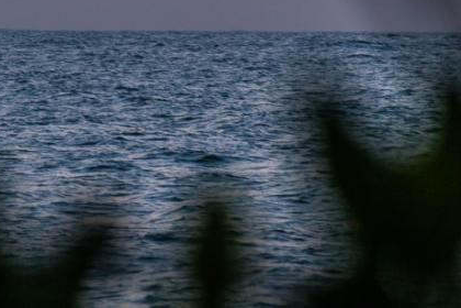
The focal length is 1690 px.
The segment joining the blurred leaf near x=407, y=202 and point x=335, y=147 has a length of 0.05 metres.
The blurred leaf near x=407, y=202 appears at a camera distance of 0.65 metres.
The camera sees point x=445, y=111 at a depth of 0.65 metres.
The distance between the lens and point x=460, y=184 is 0.66 metres.
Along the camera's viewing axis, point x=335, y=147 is 0.62 metres out.
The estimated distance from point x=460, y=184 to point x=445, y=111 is 0.03 metres.
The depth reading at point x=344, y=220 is 0.65 metres.
